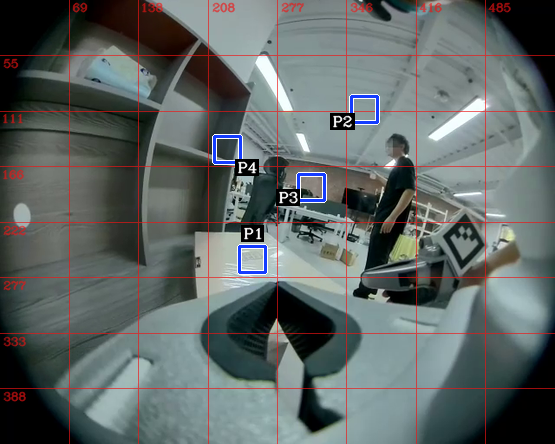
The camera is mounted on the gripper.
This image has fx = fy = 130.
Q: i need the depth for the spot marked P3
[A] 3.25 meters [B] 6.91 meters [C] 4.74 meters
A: C
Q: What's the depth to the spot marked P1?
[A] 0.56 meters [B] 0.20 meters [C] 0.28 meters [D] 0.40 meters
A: C
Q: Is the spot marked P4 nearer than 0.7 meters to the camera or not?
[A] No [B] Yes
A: B
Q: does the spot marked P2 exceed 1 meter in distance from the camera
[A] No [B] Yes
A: B
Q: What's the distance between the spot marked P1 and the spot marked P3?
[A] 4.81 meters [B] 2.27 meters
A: A
